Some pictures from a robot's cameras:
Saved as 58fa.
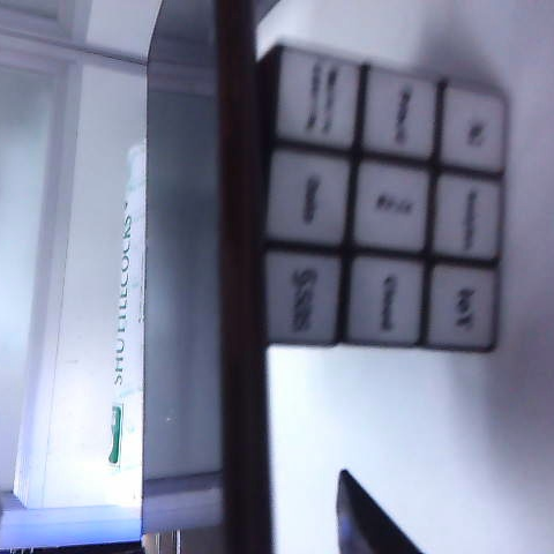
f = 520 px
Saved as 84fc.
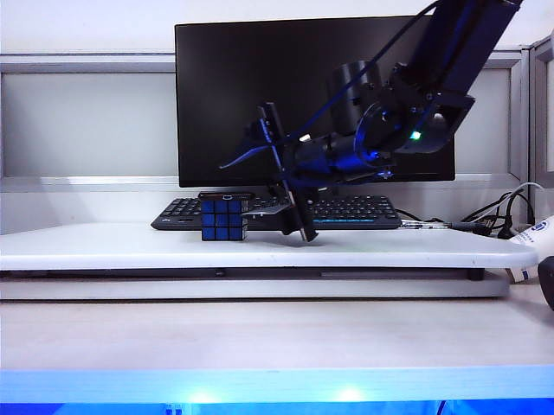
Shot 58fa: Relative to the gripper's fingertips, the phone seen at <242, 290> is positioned 1 centimeter right, 3 centimeters up and 1 centimeter forward.
